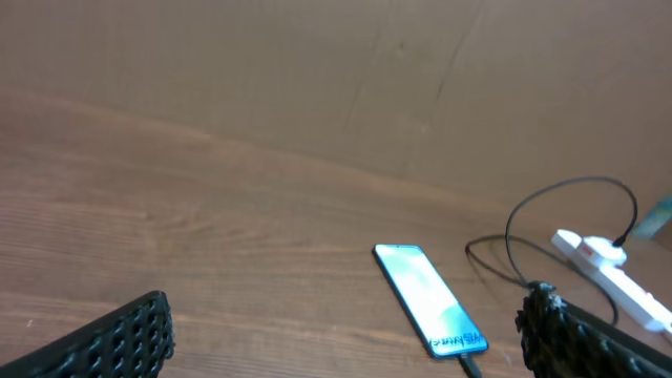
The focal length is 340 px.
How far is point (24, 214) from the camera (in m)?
0.316
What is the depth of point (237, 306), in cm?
30.7
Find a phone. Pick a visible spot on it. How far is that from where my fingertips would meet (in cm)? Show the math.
Where the fingertips would meet: at (333, 310), depth ≈ 9.5 cm
Phone: at (448, 332), depth ≈ 35.2 cm
Forward = object depth − fingertip depth = 35.2 − 9.5 = 25.7 cm
Right of the fingertips ≈ 11.7 cm
Down from the fingertips ≈ 11.4 cm
Straight-line distance = √(forward² + right² + down²) = √(25.7² + 11.7² + 11.4²) = 30.5 cm
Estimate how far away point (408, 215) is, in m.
0.561
